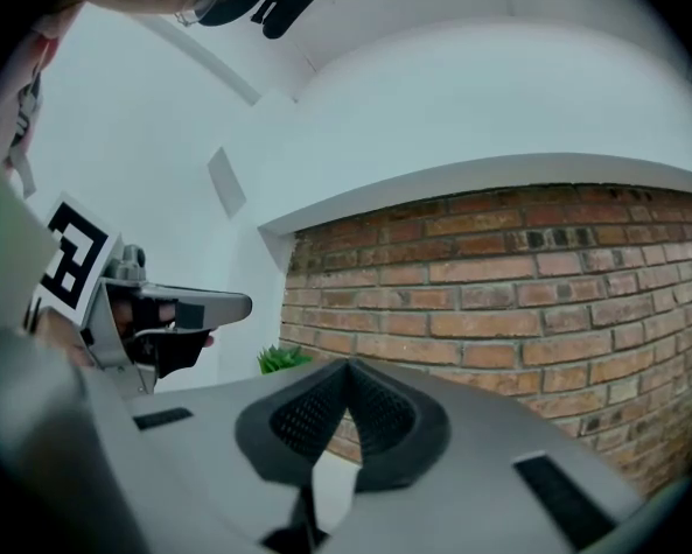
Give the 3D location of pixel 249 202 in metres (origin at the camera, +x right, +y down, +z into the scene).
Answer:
(-0.332, -0.254, 0.527)

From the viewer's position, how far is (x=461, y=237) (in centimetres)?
35.9

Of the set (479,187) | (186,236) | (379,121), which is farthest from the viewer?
(186,236)

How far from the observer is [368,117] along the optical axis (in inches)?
15.55

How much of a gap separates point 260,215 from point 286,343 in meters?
0.445

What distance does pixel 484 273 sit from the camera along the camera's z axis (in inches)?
12.49

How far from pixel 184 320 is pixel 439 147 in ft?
1.475

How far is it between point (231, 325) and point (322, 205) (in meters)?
0.431

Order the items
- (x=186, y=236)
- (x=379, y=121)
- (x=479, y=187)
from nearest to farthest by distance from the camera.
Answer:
(x=479, y=187)
(x=379, y=121)
(x=186, y=236)

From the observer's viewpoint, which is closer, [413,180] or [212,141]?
[413,180]

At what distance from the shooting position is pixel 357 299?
0.459m

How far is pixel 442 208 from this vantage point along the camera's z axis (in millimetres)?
395

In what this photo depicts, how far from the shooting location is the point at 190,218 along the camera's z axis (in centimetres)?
46.1

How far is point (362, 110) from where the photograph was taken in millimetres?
416

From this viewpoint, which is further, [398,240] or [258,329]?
[258,329]

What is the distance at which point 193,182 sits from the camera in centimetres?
45.5

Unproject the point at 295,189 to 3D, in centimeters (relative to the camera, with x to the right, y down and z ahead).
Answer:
(-15.0, -26.1, 48.0)

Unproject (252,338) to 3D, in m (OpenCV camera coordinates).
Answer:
(-0.296, 0.198, 0.505)

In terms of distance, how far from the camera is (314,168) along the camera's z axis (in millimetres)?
457

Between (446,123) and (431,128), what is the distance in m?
0.037

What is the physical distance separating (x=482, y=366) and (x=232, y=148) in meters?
0.923

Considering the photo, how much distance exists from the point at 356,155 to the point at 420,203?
20.9 cm

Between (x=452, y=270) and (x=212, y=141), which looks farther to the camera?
(x=212, y=141)
